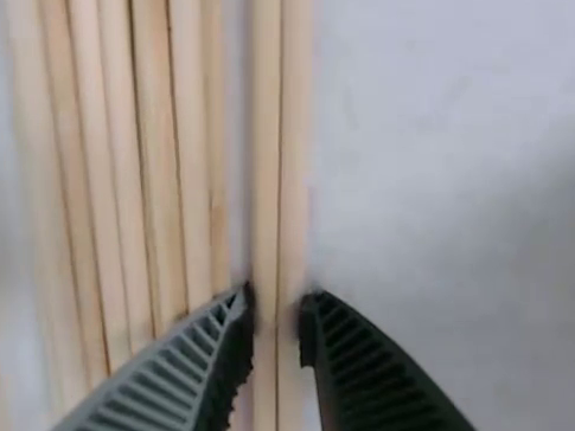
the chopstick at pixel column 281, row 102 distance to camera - 10.2 centimeters.
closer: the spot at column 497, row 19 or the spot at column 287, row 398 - The spot at column 497, row 19.
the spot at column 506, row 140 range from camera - 10.6 centimeters.
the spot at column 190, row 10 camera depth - 9.7 centimeters.
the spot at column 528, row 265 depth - 11.9 centimeters.
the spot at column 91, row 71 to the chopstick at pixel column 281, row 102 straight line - 3.7 centimeters.
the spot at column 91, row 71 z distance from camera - 10.2 centimeters.
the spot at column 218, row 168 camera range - 11.3 centimeters.
